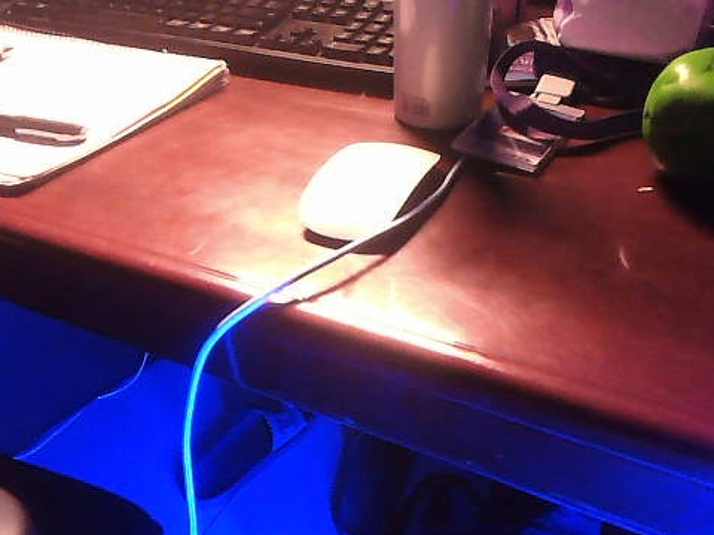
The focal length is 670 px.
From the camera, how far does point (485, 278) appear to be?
1.100 ft

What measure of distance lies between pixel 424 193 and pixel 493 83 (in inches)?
6.21

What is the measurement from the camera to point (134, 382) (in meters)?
1.397

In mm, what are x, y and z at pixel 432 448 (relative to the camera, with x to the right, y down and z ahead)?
(36, 86, 318)

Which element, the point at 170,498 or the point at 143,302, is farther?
the point at 170,498

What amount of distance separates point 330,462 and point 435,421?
996mm

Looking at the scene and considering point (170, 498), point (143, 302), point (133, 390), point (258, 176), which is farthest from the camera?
point (133, 390)

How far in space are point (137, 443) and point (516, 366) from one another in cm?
113.1

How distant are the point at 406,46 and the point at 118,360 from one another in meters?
1.082

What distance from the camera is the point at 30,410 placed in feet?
3.993

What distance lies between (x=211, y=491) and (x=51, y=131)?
0.875 m

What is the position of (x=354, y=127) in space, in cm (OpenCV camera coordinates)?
(-0.2, -10.2, 49.1)

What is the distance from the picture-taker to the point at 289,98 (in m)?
0.538

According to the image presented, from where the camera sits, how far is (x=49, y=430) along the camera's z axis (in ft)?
4.165

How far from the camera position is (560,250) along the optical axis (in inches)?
13.90

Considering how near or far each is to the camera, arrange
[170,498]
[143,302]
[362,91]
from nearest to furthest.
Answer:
[143,302] → [362,91] → [170,498]

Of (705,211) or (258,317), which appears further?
(705,211)

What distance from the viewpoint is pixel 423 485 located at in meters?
1.175

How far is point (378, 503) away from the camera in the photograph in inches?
45.41

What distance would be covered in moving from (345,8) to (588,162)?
0.953ft

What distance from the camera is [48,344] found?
3.927ft

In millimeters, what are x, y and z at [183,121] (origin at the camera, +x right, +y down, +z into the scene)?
(-129, -109, 506)

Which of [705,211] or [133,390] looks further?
[133,390]
